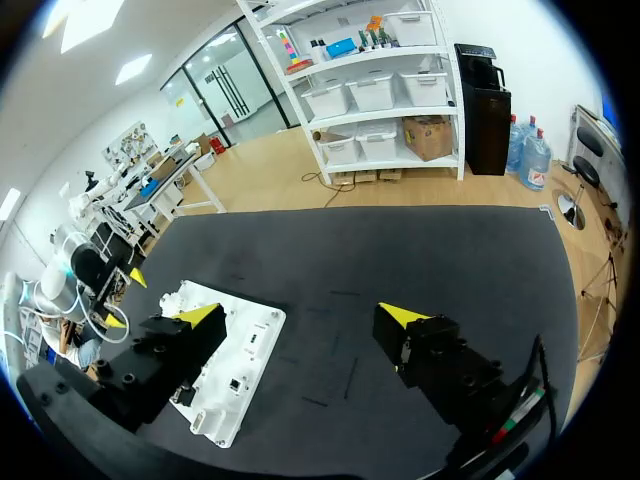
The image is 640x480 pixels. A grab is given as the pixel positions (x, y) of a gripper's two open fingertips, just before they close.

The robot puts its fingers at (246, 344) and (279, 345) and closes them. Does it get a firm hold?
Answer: Yes

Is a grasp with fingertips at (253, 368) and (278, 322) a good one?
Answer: Yes

